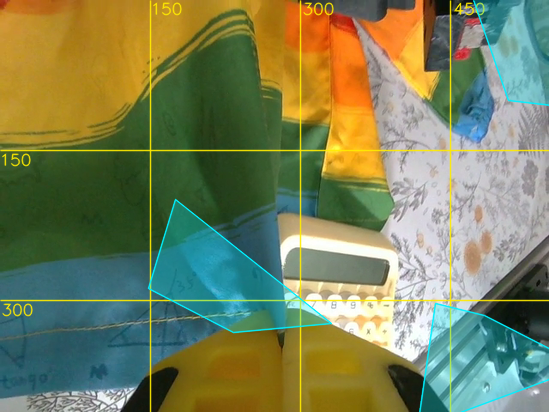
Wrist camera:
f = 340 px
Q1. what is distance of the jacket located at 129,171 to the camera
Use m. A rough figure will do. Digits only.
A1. 0.16

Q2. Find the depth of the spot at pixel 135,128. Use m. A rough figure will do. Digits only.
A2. 0.16

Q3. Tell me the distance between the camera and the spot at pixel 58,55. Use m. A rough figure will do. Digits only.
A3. 0.16

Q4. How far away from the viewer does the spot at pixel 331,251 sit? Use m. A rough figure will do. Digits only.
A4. 0.23

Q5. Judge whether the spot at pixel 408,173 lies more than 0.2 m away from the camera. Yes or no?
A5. Yes.

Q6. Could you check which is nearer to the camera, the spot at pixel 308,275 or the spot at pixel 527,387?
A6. spot at pixel 308,275

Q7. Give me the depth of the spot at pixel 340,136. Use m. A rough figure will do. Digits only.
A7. 0.26

